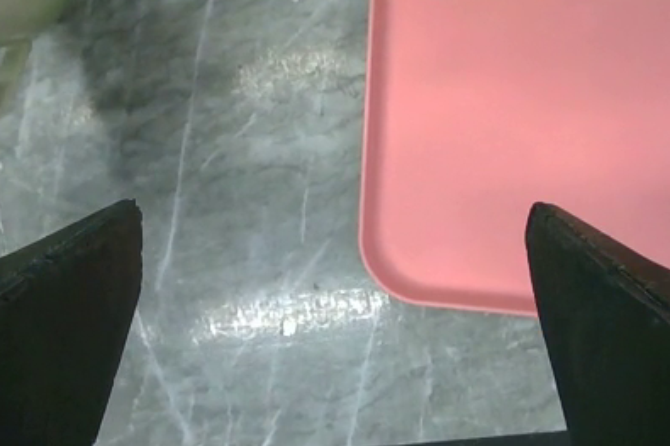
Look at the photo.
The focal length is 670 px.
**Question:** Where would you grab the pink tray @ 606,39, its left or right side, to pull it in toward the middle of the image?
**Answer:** Left

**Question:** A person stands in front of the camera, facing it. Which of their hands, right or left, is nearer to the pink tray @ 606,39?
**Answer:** Left

